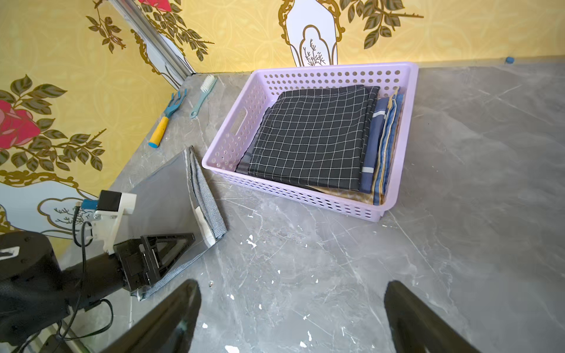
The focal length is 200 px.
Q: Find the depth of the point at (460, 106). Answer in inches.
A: around 14.2 inches
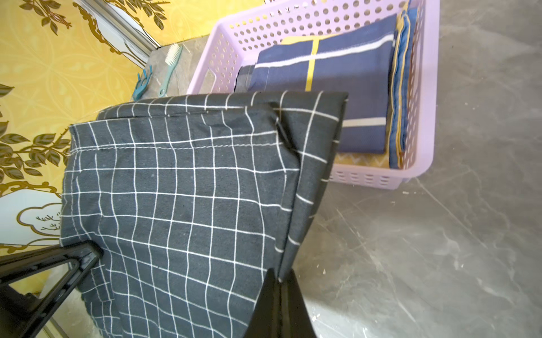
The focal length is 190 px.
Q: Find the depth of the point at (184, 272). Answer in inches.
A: around 5.3 inches
